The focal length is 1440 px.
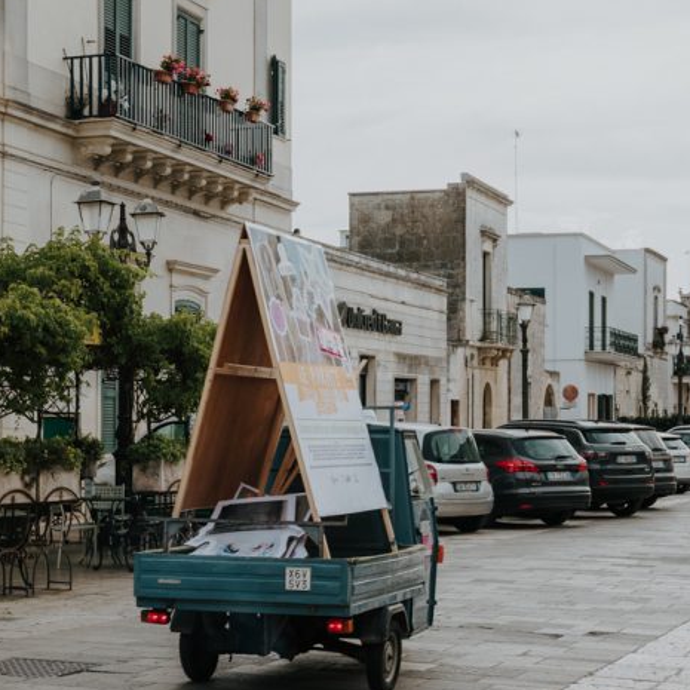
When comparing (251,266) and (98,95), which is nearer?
(251,266)

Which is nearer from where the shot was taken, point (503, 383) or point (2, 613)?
point (2, 613)

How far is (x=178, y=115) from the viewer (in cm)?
2405

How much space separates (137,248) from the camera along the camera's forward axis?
76.0 feet

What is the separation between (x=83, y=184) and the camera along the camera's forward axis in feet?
73.6

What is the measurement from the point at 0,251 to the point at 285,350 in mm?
8393

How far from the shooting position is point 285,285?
9.75 meters

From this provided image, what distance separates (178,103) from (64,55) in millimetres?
2430

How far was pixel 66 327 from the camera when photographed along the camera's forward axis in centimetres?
1431

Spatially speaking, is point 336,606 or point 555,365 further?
point 555,365

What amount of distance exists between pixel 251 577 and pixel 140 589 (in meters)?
0.80

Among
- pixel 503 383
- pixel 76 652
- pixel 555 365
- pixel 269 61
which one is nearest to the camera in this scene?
pixel 76 652

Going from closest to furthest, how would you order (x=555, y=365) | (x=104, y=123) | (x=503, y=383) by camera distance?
(x=104, y=123) → (x=503, y=383) → (x=555, y=365)

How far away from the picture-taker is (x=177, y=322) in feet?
56.5

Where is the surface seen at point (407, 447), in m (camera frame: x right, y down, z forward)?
(0.45, 0.74, 10.35)

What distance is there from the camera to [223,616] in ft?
29.3

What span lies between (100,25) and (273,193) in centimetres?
626

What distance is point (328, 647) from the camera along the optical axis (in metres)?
9.58

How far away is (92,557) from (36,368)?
4395mm

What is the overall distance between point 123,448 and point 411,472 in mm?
7807

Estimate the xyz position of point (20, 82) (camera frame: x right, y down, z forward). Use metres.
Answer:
(-4.70, -3.79, 21.06)

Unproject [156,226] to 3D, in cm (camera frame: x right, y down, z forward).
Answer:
(-229, -144, 1760)

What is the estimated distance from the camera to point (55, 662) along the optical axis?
1021cm
